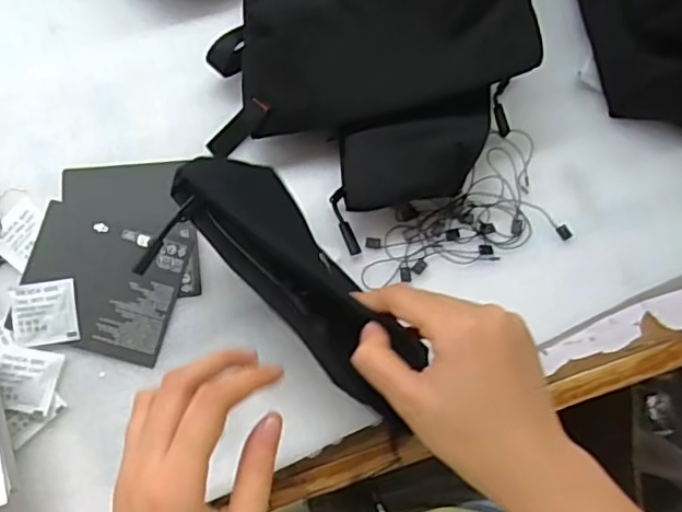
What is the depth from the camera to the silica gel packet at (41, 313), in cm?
39.9
